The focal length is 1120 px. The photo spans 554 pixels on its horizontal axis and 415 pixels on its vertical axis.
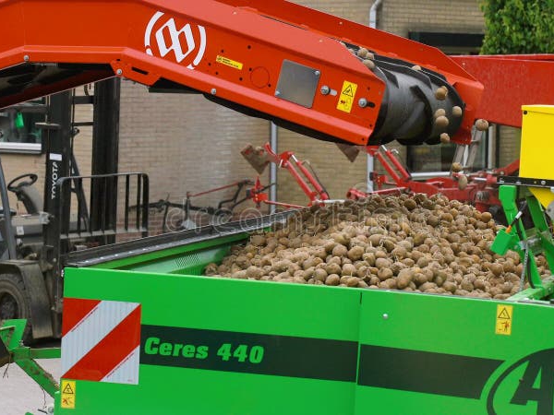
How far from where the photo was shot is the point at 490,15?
14.6 m

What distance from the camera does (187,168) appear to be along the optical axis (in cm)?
1673

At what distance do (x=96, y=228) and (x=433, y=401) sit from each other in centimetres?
707

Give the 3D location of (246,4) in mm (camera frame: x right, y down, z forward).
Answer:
(-141, -926, 5111)

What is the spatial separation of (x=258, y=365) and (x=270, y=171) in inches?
541

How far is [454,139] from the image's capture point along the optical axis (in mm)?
5317

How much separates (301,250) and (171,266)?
0.63 m

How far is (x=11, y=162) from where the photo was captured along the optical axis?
16586 mm

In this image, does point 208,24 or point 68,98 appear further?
point 68,98

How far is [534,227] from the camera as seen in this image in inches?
182

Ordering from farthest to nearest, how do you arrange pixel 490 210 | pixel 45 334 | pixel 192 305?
pixel 490 210 > pixel 45 334 > pixel 192 305

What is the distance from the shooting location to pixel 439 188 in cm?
1291

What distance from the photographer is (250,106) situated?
4.72 m

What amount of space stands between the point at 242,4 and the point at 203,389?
1863 mm

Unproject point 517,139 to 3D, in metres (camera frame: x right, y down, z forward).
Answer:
(3.99, -1.13, 18.53)

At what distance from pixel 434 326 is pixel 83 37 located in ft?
6.77

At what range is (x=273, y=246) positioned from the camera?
5.47 meters

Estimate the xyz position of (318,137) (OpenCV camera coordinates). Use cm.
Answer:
(18, -30, 478)

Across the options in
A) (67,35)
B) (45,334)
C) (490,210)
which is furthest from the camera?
(490,210)

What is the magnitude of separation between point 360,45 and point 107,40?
48.1 inches

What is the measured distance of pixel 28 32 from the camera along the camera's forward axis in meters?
4.89

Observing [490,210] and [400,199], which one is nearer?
[400,199]

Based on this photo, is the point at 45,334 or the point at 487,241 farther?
the point at 45,334
